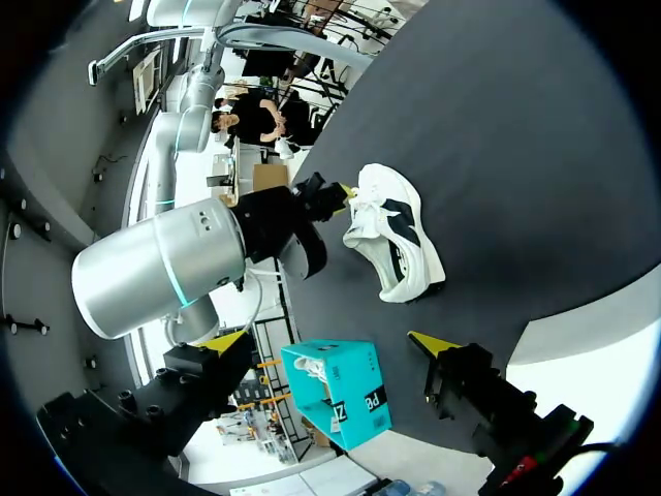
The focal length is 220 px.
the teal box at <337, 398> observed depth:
436 mm.
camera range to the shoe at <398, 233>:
345 mm.
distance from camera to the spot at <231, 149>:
3618 mm.
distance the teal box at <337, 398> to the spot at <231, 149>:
4403 mm.
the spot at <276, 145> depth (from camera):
1559 mm.
